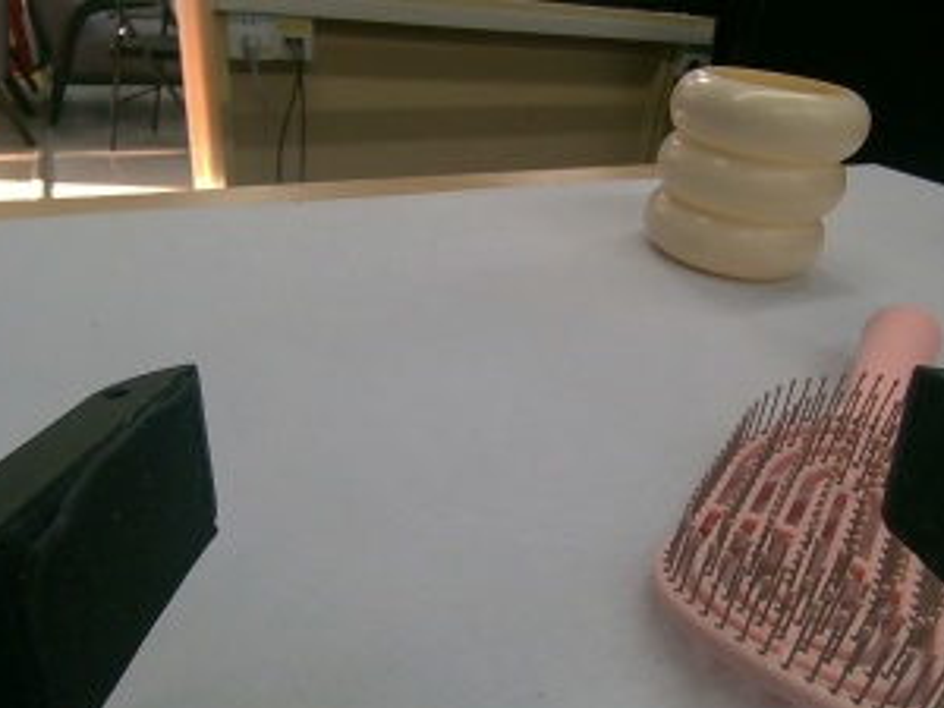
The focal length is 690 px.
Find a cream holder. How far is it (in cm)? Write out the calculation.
Location: (769, 127)
Endpoints: (658, 152), (842, 194)
Span in pixels = sqrt((842 - 658)^2 + (194 - 152)^2) = 189 px
Real span ≈ 10.0 cm
Distance from the camera = focal length * real span / span in pixels = 690 * 10.0 / 189 = 36.5 cm
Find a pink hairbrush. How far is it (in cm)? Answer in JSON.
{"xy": [791, 580], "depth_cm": 17.1}
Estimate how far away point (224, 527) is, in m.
0.196
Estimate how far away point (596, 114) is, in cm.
183.7
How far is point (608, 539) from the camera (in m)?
0.206
